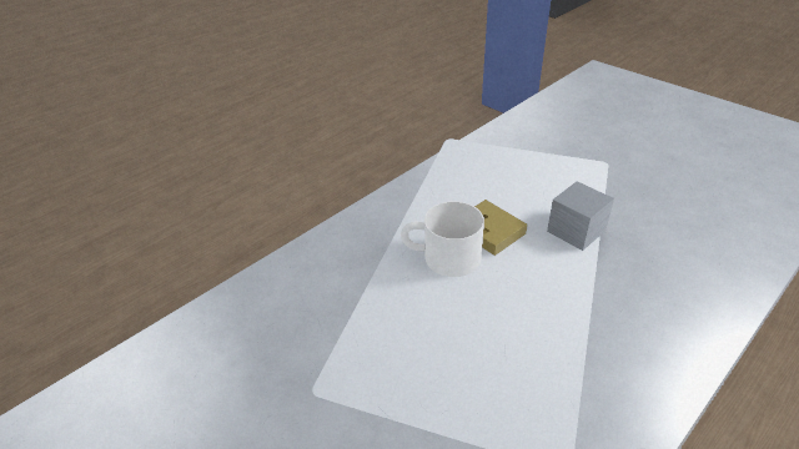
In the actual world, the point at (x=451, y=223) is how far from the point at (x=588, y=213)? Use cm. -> 18
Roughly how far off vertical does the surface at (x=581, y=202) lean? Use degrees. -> 90
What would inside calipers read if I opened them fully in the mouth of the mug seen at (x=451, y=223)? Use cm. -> 7
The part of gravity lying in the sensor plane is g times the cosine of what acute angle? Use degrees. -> 40
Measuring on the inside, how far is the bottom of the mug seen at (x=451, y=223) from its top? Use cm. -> 6
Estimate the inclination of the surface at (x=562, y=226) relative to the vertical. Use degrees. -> 0
